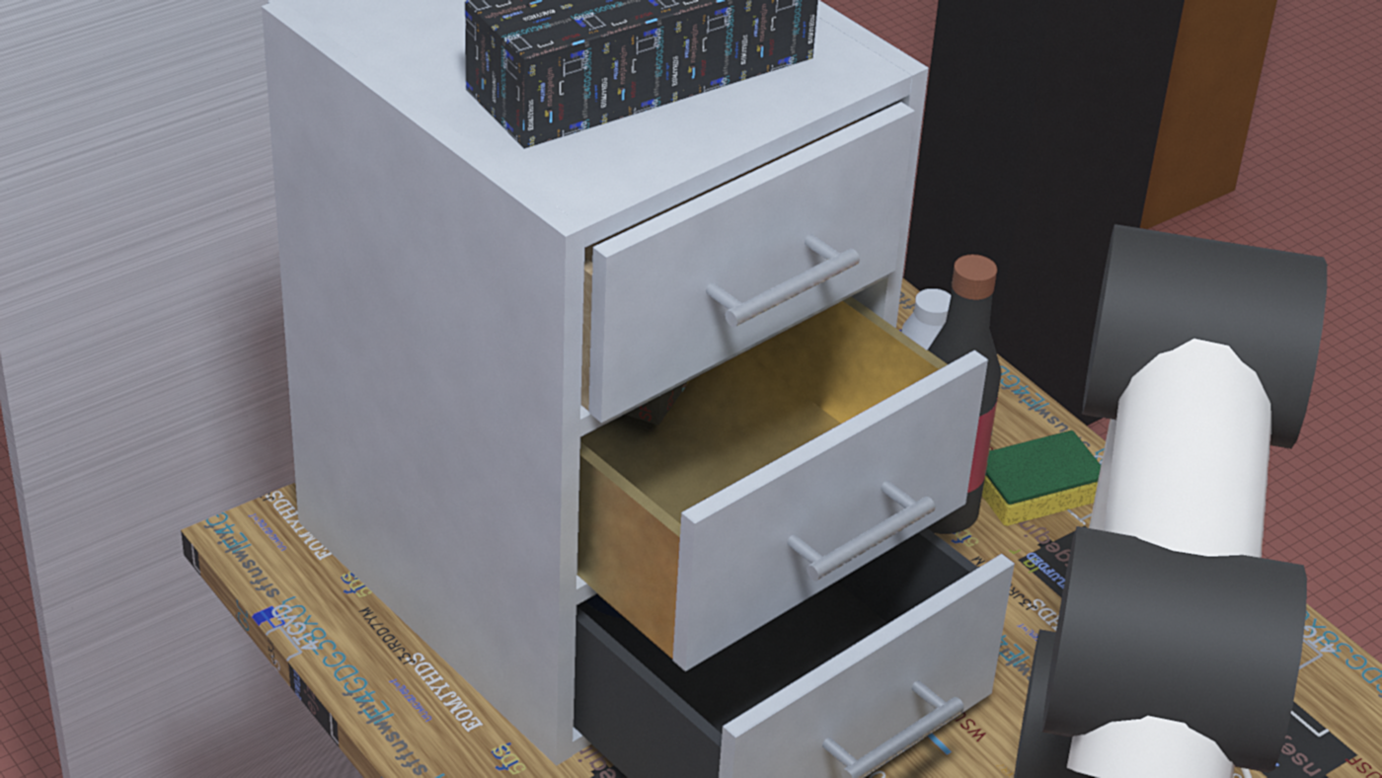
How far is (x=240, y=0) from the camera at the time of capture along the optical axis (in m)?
2.058

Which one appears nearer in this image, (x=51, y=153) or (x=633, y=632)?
(x=633, y=632)

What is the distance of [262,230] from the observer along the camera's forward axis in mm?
2208

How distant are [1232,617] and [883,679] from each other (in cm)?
43.9

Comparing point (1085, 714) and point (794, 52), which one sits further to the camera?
point (794, 52)

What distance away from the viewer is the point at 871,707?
1682 mm

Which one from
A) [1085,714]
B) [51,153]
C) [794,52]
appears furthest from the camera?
[51,153]

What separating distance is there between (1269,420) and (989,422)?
1.679ft

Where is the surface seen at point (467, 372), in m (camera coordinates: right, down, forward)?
(-0.141, -0.010, 1.615)

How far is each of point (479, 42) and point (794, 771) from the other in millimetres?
510

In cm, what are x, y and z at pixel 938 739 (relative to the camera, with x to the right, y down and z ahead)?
(17.2, 24.3, 178.0)

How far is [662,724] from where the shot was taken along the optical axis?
1652 mm

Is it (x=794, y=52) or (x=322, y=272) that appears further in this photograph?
(x=322, y=272)

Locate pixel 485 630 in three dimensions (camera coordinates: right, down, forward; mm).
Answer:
(-140, 165, 1745)

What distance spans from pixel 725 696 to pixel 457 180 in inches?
17.80

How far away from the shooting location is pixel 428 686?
1.796m

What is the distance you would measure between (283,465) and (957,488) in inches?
34.48

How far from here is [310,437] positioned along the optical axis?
72.44 inches

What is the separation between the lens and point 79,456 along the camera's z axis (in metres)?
2.225

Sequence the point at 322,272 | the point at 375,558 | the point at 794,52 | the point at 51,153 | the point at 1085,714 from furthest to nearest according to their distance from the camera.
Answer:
1. the point at 51,153
2. the point at 375,558
3. the point at 322,272
4. the point at 794,52
5. the point at 1085,714

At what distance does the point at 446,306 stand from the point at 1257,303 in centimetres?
50.9

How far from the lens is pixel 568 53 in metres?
1.497

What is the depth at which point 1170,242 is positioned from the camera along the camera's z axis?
1406 millimetres
